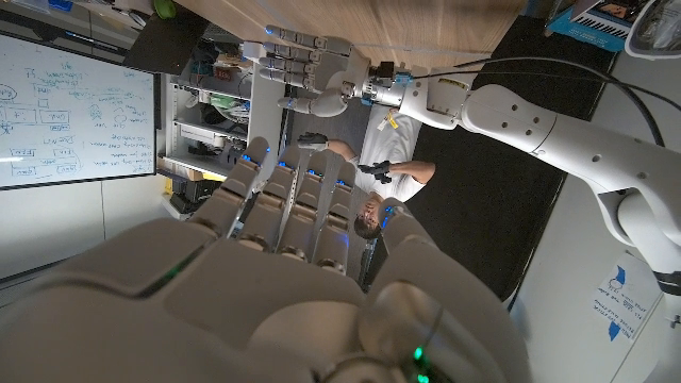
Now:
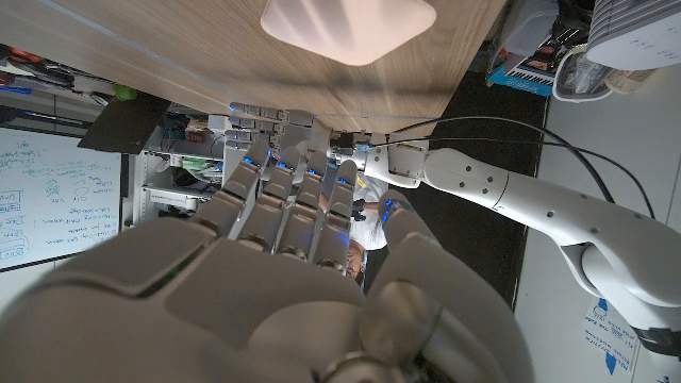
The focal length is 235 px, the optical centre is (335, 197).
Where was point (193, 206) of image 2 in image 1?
[220, 144]
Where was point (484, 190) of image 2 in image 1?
[528, 132]
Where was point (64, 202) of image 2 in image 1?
[106, 127]
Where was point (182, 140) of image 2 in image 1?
[210, 77]
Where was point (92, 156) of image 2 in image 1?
[127, 85]
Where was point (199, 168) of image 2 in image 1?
[227, 106]
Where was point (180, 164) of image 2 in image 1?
[208, 101]
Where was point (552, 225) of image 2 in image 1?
[596, 170]
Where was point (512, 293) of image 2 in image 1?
[525, 261]
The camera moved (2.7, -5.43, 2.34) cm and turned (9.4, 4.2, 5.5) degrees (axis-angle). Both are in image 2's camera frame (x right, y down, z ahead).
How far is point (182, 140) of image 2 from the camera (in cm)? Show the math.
Match in image 1: (210, 77)
Lens distortion: small, but non-square pixels can throw off triangulation
Depth ≈ 210.3 cm
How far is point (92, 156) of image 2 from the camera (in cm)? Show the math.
Match in image 1: (127, 85)
Lens distortion: small, but non-square pixels can throw off triangulation
Depth ≈ 163.8 cm
